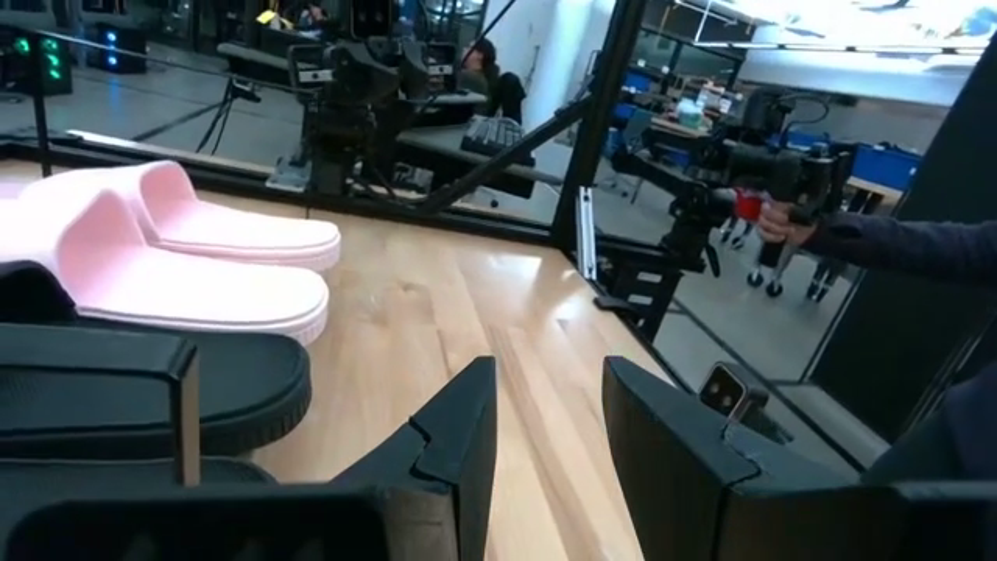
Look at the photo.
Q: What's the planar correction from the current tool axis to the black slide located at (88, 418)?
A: The gripper should go 173 millimetres left and 60 millimetres down.
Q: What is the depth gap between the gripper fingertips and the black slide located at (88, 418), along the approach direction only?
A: Around 68 millimetres forward.
